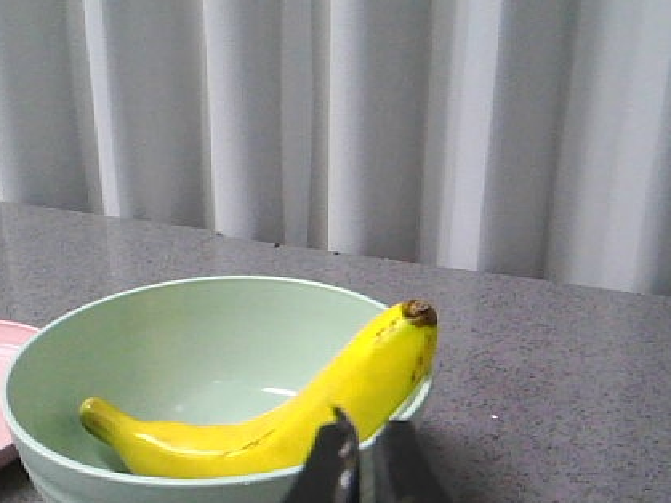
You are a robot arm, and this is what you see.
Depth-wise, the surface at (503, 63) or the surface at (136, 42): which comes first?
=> surface at (503, 63)
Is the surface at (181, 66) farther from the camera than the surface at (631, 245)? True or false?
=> True.
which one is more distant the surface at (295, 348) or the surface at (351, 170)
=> surface at (351, 170)
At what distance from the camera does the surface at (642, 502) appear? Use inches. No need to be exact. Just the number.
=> 17
